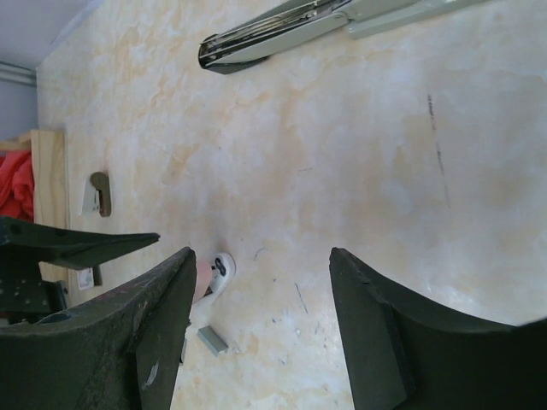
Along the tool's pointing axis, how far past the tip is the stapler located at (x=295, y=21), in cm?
16.4cm
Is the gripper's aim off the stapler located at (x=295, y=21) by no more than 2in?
Yes
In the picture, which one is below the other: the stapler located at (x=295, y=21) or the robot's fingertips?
The robot's fingertips
